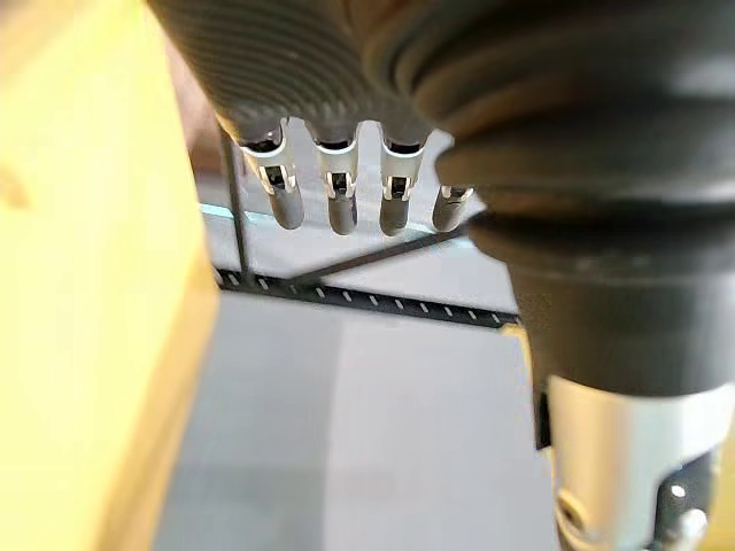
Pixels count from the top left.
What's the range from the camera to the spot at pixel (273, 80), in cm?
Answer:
7.0 centimeters.
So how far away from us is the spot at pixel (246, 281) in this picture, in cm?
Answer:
Roughly 60.9 centimeters.
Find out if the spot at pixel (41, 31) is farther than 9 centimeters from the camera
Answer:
yes
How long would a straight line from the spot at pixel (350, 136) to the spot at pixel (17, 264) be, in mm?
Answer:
Estimated: 200 millimeters.
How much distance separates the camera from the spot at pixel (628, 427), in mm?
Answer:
Its depth is about 47 millimeters.
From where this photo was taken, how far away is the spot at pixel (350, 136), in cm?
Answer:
12.6 centimeters or so.
